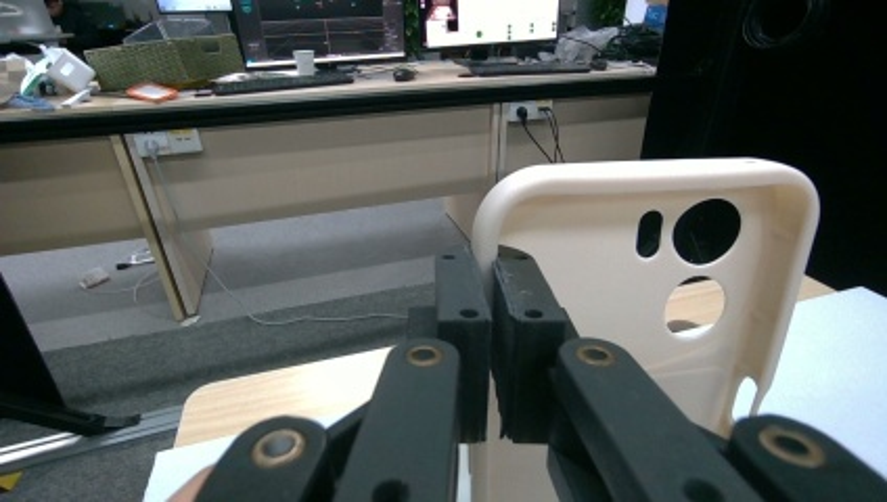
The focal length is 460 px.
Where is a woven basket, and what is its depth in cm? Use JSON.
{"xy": [180, 63], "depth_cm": 134.8}
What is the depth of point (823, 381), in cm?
45.0
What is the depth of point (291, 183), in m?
1.55
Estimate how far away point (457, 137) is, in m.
1.64
